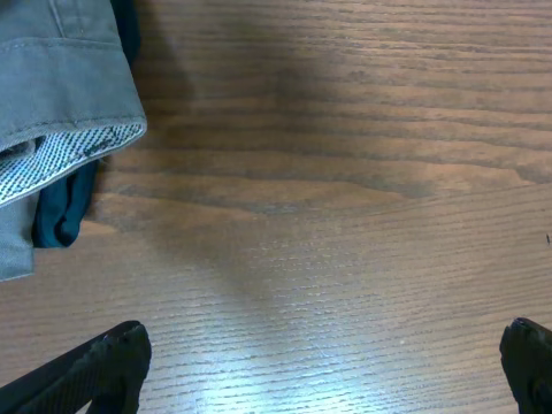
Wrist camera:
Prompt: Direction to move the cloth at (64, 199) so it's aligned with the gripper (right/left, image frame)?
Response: Right

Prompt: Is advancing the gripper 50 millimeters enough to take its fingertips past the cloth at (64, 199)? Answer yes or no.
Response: No

